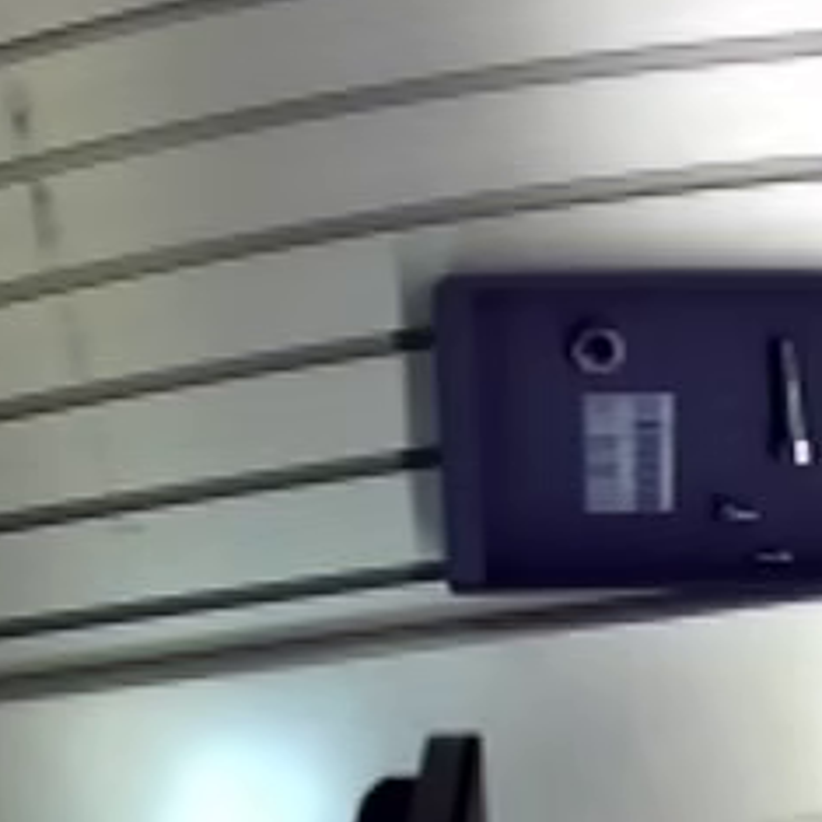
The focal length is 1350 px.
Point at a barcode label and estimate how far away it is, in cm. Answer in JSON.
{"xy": [631, 421], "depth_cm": 54.1}
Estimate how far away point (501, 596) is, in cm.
57.7
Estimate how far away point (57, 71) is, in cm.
48.3
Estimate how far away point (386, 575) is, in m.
0.575
